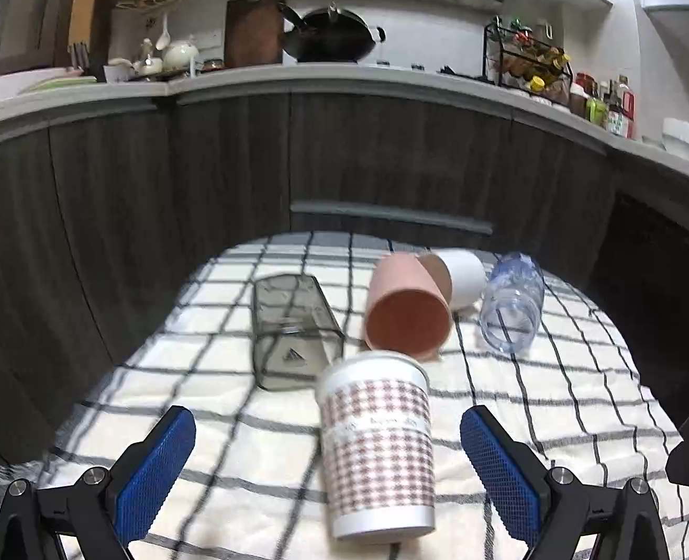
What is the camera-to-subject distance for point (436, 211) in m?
0.881

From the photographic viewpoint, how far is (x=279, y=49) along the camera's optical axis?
112.0 centimetres

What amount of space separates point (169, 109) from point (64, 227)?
50.2 centimetres

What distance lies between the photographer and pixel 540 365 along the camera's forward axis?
0.278 meters

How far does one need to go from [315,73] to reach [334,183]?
31.7 centimetres

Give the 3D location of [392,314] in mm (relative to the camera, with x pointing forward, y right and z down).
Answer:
(276, 42, 30)

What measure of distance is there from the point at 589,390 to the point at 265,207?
88.7cm

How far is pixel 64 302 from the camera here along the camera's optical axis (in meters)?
0.490

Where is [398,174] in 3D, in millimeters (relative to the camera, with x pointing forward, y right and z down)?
(843, 148, -292)

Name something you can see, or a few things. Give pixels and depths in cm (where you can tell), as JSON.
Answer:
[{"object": "smoky clear cup", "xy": [292, 339]}, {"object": "clear plastic jar", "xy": [512, 302]}, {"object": "white cup", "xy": [460, 276], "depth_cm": 31.4}, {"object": "pink cup", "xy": [408, 308], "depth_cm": 27.4}]

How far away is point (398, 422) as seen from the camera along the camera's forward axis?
146mm

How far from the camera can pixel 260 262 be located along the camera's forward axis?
0.430 m

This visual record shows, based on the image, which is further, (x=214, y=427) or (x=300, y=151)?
(x=300, y=151)

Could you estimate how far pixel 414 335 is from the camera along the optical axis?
0.278m

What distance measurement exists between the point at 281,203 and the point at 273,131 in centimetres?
21.4

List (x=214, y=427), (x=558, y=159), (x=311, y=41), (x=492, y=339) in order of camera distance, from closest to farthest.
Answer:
(x=214, y=427) → (x=492, y=339) → (x=558, y=159) → (x=311, y=41)

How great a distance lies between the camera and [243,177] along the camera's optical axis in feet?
2.875

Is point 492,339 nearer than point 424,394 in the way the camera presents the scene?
No
